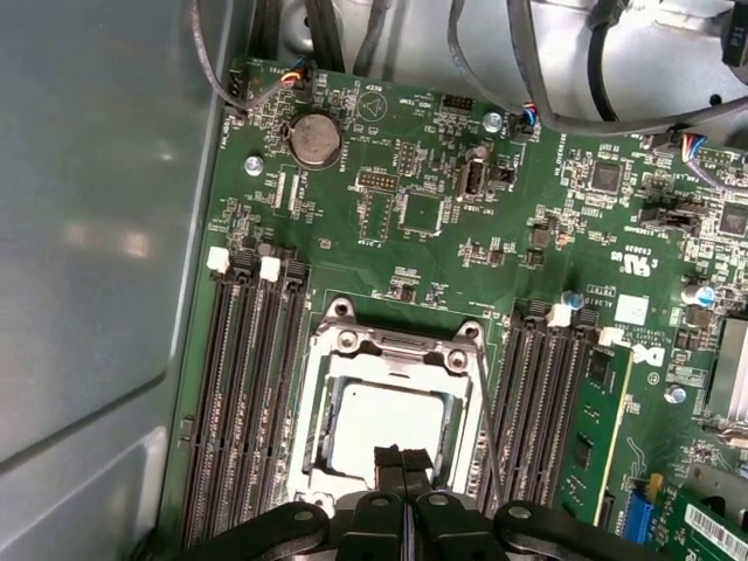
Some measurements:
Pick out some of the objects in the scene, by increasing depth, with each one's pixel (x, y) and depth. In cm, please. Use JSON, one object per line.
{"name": "gray cable", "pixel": [521, 28], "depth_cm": 13.3}
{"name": "gray cable", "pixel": [262, 97], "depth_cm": 17.5}
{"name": "gray cable", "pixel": [692, 165], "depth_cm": 17.6}
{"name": "silver screw", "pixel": [347, 339], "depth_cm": 19.0}
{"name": "silver screw", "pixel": [457, 359], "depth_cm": 19.0}
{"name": "silver screw", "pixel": [492, 122], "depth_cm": 19.0}
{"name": "silver screw", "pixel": [254, 165], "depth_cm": 19.1}
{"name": "black memory slot", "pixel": [293, 306], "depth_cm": 19.2}
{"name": "black memory slot", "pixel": [262, 336], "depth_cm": 19.3}
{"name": "blue connector", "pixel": [638, 517], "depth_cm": 19.3}
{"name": "green motherboard", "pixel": [595, 285], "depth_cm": 19.6}
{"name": "silver screw", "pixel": [674, 394], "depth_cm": 19.6}
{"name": "black memory slot", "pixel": [223, 479], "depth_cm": 19.8}
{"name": "black memory slot", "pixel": [195, 501], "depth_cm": 19.9}
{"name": "gray cable", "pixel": [375, 25], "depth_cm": 20.3}

